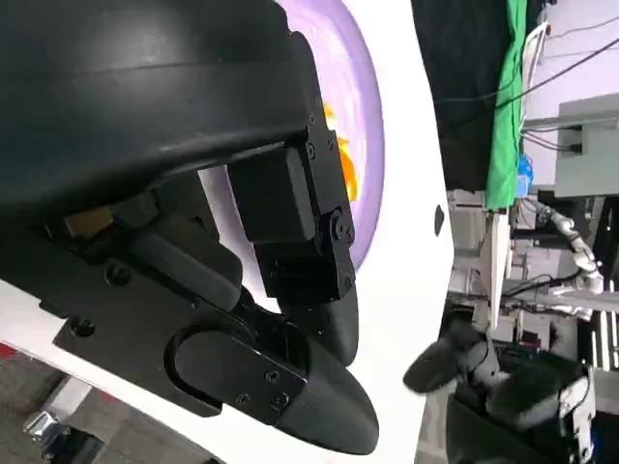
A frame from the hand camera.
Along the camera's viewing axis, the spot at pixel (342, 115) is 28.4 centimetres out.
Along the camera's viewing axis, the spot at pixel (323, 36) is 25.5 centimetres out.
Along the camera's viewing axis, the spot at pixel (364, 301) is 37.9 centimetres out.
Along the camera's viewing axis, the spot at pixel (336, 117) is 27.7 centimetres out.
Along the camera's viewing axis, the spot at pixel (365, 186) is 31.0 centimetres out.
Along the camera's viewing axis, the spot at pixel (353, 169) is 29.6 centimetres out.
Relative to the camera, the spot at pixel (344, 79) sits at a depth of 28.2 centimetres.
